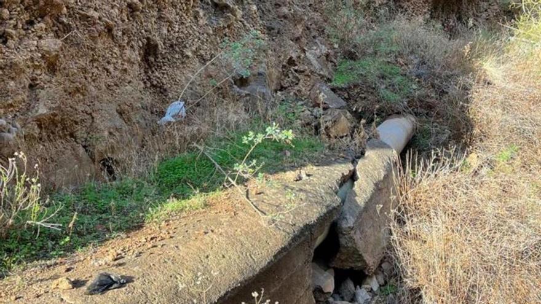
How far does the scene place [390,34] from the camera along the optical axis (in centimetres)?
754

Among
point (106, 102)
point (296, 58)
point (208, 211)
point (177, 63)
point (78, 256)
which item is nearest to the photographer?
point (78, 256)

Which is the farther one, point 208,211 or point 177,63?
point 177,63

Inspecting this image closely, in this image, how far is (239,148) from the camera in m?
3.96

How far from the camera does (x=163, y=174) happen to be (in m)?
3.59

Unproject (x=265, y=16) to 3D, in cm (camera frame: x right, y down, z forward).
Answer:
(-7, -191, 648)

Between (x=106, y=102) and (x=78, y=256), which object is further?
(x=106, y=102)

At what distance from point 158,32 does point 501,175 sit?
3656 millimetres

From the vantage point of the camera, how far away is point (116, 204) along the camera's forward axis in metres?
3.06

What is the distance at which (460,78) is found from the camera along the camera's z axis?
590cm

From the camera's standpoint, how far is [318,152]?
415cm

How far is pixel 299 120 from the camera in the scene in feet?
15.9

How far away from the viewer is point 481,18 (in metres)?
10.7

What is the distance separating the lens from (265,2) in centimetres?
660

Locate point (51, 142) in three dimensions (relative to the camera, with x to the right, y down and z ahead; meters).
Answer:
(-1.66, -0.07, 3.49)

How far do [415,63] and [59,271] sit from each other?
19.3ft

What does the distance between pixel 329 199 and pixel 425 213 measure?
110 cm

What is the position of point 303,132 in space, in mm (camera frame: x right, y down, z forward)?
(332, -199, 4629)

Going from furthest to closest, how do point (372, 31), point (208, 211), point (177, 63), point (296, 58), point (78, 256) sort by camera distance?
point (372, 31) > point (296, 58) > point (177, 63) > point (208, 211) > point (78, 256)

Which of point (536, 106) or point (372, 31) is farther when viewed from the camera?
point (372, 31)

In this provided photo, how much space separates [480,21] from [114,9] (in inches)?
362

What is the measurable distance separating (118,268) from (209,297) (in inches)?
19.3

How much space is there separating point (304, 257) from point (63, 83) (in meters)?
2.30
